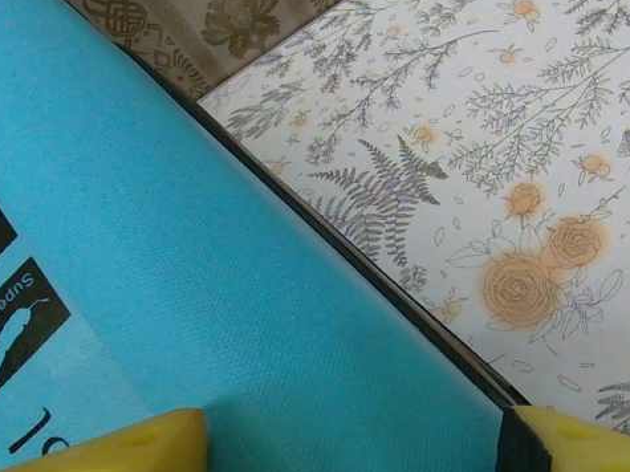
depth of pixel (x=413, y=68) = 37 centimetres
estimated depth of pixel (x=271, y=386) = 10 centimetres
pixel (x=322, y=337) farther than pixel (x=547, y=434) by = 3 centimetres
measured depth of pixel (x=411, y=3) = 39 centimetres
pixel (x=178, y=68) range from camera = 43 centimetres
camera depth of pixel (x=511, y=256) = 30 centimetres
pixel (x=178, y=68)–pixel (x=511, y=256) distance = 30 centimetres
